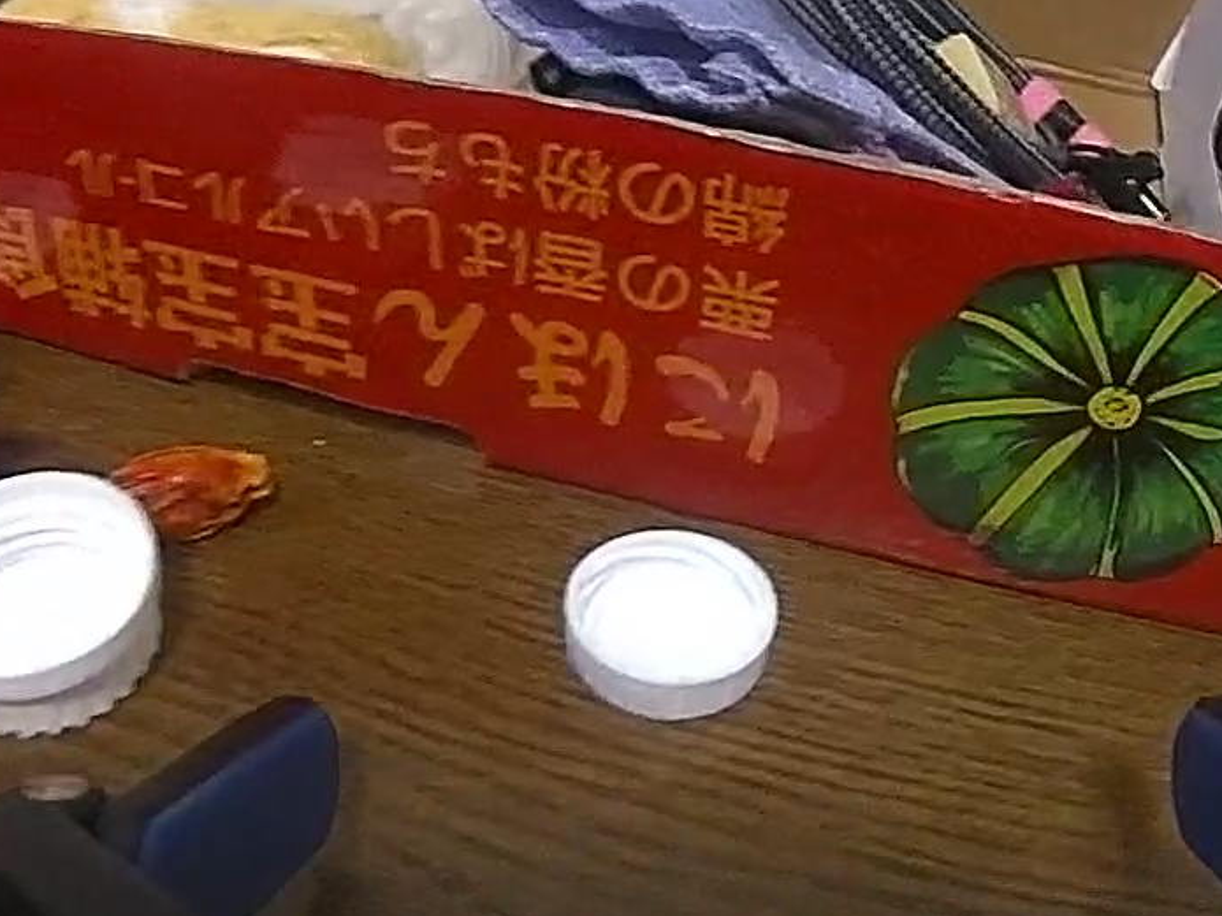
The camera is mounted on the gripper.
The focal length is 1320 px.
> Farther one, the bigger ribbed cap at x=30, y=598 or the thing at x=199, y=484? Reply in plain English.
The farther one is the thing at x=199, y=484.
> With the gripper opened to 0.8 inches, will the small cap at x=669, y=623 fit between the fingers? Yes or no?
no
> Let me check the distance from the thing at x=199, y=484 to the small cap at x=669, y=623. Give it in inches. Reply in plain English.
The distance is about 3.1 inches.
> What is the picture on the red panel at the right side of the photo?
It is a round dark green shape with yellow-green stripes spreading from its centre, like a pumpkin seen from above.
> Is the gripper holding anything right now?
No, there is nothing between the gripper's dark blue fingers.
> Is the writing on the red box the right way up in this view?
No, the Japanese writing appears upside down.
